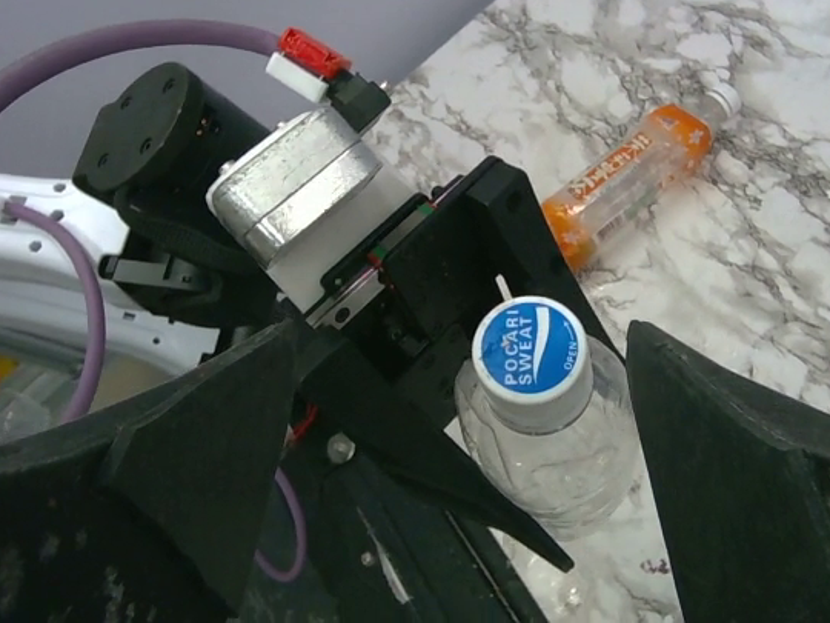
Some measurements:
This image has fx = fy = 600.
Operator: Starting a slow downward pan at the top of the picture, which would a viewer see before the other: the cap near (531, 357) or the bottle near (620, 185)?
Robot: The bottle.
Operator: Suppose a robot drags the bottle near (620, 185) a little to the right. Relative to the image, is that away from the centre or toward the centre?
Robot: Away from the centre.
